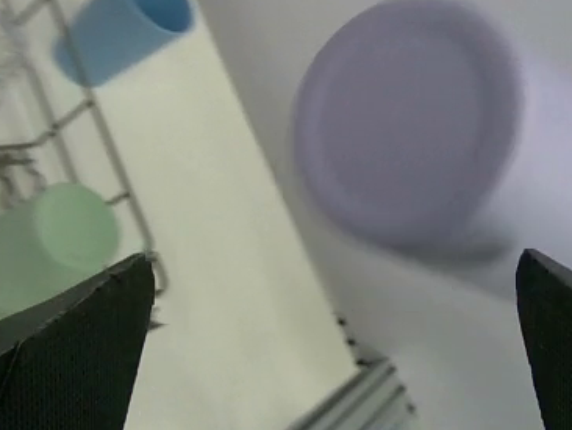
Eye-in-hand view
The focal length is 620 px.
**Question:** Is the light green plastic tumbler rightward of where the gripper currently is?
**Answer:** no

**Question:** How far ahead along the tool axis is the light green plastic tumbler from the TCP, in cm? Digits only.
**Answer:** 12.0

